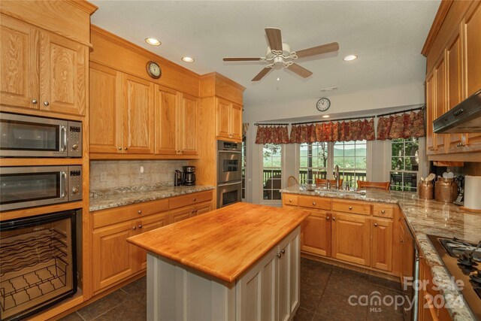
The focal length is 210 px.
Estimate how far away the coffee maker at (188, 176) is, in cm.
340.3
